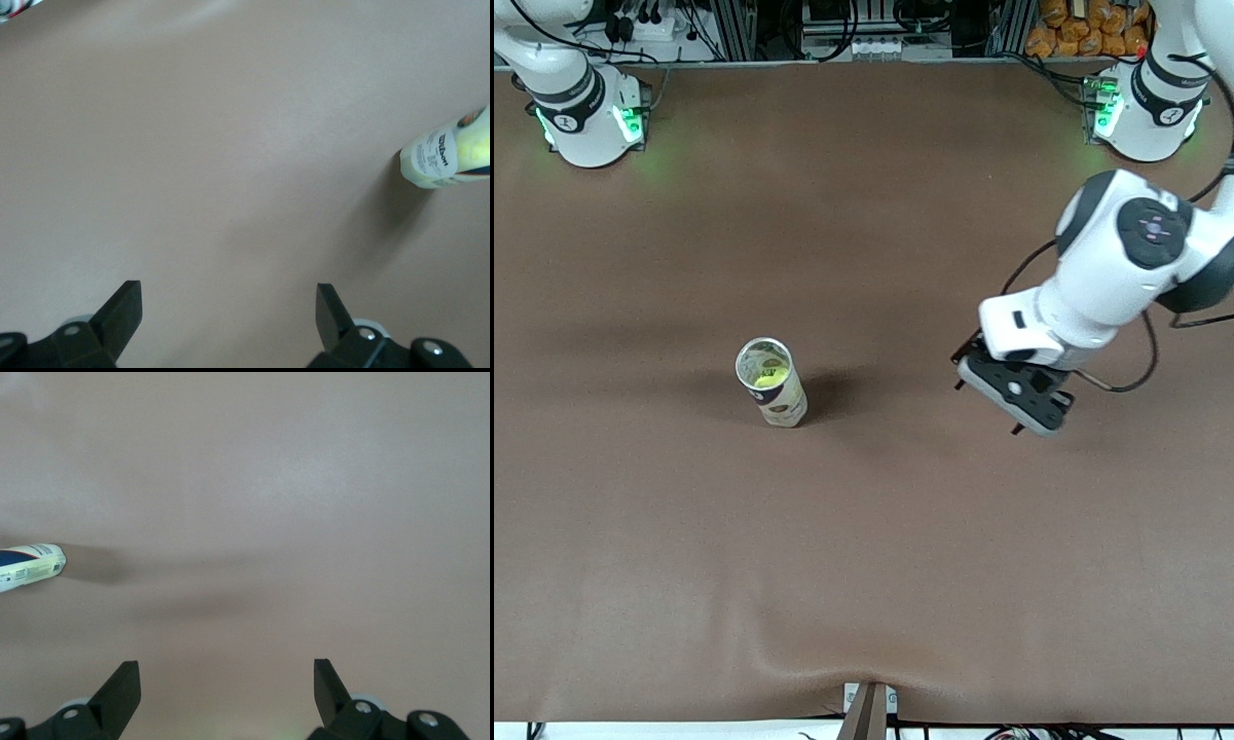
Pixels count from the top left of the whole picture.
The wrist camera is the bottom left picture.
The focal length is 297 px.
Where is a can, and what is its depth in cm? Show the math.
Pixel: (31, 565)
Edges: (27, 545), (34, 581)
Size in the image = √((34 - 27)² + (581 - 545)²) = 37 px
Physical size ≈ 7.0 cm
Depth = focal length · physical size / size in the image = 297 · 7.0 / 37 = 56.2 cm
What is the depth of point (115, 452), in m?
0.607
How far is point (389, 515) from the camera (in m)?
0.605
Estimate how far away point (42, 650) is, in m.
0.681
